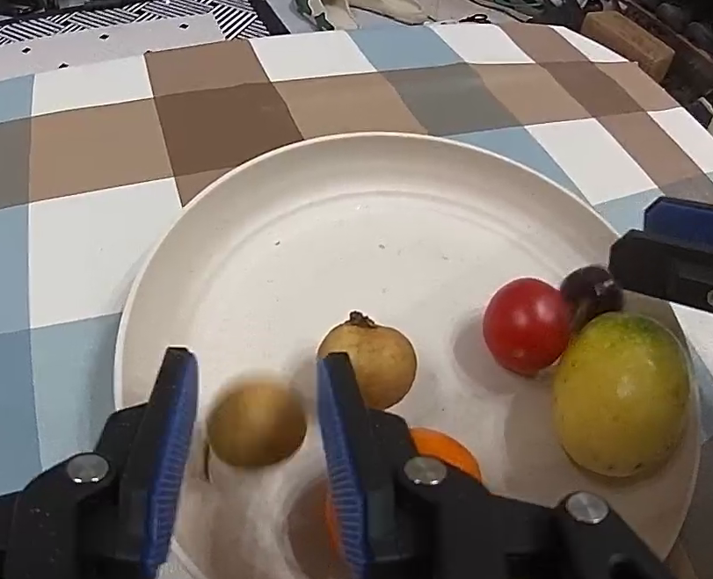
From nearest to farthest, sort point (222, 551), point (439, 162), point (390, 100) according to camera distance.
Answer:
point (222, 551), point (439, 162), point (390, 100)

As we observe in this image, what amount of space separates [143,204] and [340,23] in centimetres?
114.8

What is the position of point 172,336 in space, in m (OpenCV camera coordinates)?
(-0.057, 0.015, 0.162)

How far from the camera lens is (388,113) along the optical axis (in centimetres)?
27.5

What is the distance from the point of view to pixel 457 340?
19.4 centimetres

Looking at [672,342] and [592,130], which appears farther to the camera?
[592,130]

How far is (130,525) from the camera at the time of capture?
6.6 cm

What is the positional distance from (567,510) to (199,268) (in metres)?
0.142

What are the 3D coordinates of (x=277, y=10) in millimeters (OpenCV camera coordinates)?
(-186, -717, 1253)

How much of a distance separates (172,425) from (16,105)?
0.237 metres

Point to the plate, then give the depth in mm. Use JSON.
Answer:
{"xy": [360, 196], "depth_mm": 220}

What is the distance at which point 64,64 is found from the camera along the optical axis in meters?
0.984

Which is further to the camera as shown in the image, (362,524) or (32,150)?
(32,150)

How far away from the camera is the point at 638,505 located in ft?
0.509

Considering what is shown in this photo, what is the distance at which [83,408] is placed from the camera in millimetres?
155

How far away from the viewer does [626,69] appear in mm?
380

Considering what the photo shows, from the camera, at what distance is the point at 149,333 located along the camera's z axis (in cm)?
15.3

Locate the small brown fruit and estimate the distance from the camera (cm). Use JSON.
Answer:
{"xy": [257, 424], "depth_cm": 13.0}

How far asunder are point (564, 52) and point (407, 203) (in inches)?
9.86
